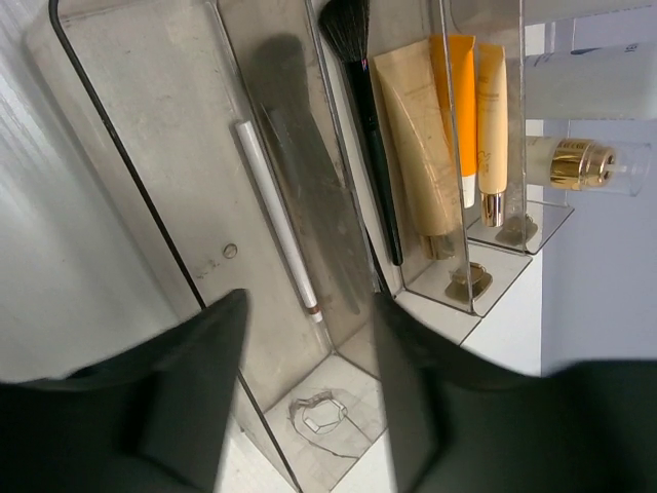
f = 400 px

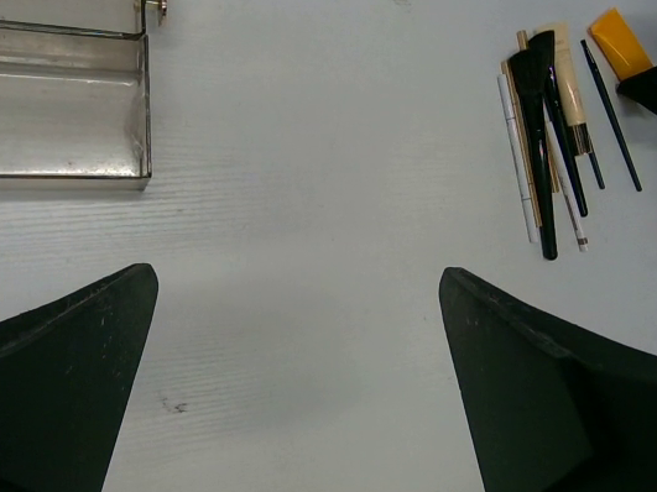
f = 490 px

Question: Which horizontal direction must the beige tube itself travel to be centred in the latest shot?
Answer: left

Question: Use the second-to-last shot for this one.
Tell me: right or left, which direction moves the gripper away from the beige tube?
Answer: left

